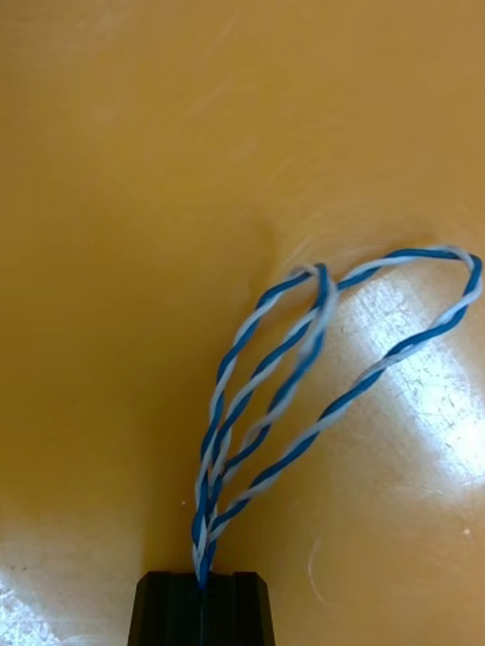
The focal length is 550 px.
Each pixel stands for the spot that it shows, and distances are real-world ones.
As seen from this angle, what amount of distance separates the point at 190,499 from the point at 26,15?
0.264ft

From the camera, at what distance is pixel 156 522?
97 millimetres

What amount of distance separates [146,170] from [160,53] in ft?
0.05

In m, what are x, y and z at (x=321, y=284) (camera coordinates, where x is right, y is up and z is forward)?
(0.013, 0.006, 0.090)

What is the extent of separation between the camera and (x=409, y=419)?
0.325 ft

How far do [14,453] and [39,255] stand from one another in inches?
1.36

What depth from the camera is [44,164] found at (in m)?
0.08

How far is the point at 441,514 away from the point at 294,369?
4.3 centimetres

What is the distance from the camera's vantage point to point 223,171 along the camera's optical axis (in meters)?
0.08

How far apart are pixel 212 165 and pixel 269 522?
6.4cm

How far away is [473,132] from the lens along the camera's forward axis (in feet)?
0.28

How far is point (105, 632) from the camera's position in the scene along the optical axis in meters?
0.10

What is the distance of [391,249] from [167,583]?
70mm

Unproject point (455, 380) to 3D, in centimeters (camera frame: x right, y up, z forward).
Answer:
(3.7, -1.0, 9.8)

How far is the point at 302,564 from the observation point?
0.10 m

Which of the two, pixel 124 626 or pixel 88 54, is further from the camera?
pixel 124 626

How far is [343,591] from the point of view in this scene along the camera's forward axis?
0.11m

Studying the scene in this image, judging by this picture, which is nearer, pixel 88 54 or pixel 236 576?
pixel 88 54

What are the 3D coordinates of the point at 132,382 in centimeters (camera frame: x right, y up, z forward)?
(-1.8, -1.0, 8.9)

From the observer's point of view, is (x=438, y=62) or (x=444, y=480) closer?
(x=438, y=62)

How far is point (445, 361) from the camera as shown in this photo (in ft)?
0.32
